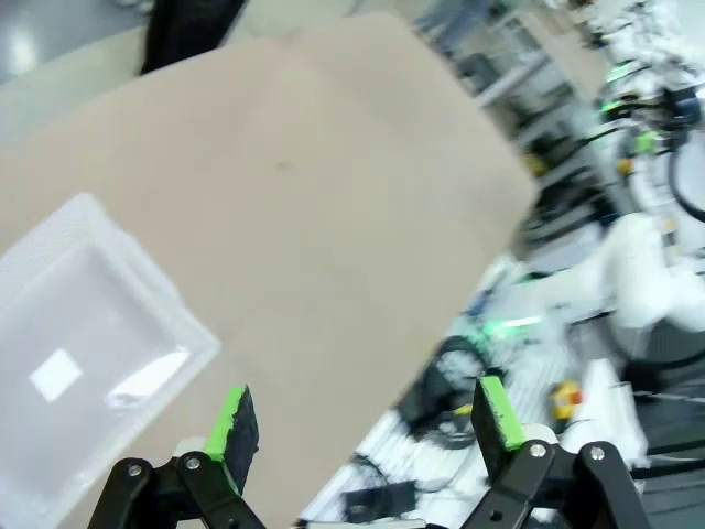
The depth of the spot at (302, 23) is 197.6 cm.
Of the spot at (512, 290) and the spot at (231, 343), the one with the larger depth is the spot at (512, 290).
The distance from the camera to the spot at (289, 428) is 44.0 cm.
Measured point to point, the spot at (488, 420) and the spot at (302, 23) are 238.3 cm apart.
